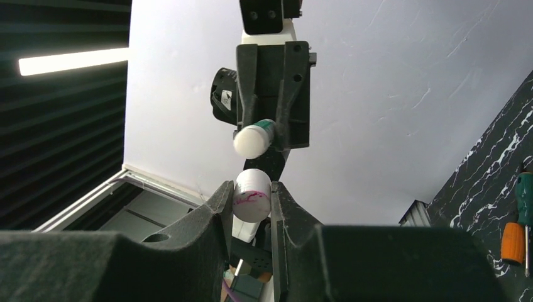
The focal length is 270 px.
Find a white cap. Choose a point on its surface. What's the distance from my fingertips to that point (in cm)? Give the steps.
Where the fingertips would meet: at (252, 186), depth ≈ 14.9 cm
White cap: at (250, 141), depth ≈ 17.1 cm
Ahead = object depth - fingertip depth = 17.1 - 14.9 = 2.2 cm
Right of the fingertips ≈ -0.2 cm
Down from the fingertips ≈ -2.5 cm
Straight-line distance = √(ahead² + right² + down²) = √(2.2² + (-0.2)² + (-2.5)²) = 3.3 cm
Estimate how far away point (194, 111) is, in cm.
82.7
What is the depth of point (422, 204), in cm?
76.0
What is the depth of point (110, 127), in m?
2.964
